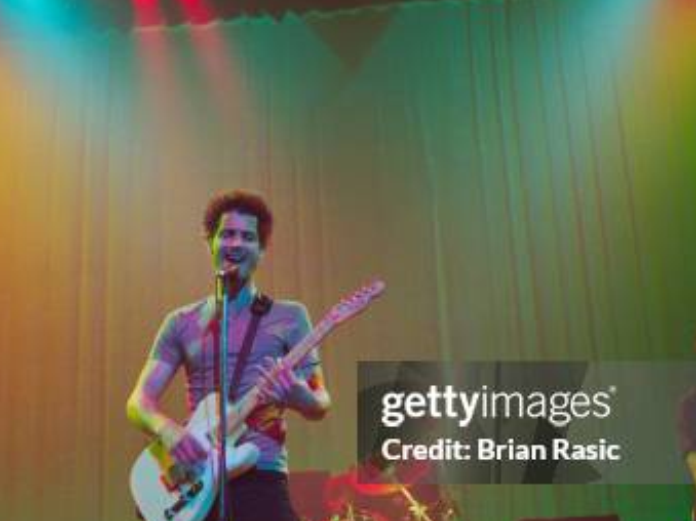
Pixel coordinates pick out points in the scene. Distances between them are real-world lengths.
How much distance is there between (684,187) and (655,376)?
4.75 ft

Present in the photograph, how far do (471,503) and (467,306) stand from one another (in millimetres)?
1432

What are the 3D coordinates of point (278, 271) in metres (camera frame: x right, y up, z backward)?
(-0.53, -0.09, -8.10)

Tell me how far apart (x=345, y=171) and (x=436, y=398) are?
1871 millimetres

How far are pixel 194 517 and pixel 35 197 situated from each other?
5.34 meters

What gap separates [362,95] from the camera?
8.39m

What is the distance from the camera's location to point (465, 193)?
8.18 meters

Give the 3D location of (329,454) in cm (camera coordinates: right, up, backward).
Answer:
(-13, -140, -765)

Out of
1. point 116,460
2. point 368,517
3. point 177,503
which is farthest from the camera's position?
point 116,460

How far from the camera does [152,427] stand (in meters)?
3.71

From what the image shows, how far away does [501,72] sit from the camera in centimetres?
840

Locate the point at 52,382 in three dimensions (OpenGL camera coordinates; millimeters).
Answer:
(-2234, -924, -7865)

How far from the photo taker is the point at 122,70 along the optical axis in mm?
8497

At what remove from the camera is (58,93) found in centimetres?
848

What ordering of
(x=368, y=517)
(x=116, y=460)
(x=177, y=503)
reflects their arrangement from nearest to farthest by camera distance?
(x=177, y=503) < (x=368, y=517) < (x=116, y=460)

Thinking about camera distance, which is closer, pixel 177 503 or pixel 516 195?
pixel 177 503

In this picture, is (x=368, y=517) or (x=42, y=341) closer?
(x=368, y=517)

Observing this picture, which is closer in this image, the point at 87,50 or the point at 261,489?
the point at 261,489

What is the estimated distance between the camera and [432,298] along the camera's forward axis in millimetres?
7973

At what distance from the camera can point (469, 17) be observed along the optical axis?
27.8 feet

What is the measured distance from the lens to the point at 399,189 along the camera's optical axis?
820cm

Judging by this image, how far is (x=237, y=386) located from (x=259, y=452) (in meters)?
0.26

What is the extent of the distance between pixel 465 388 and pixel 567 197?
5.42ft
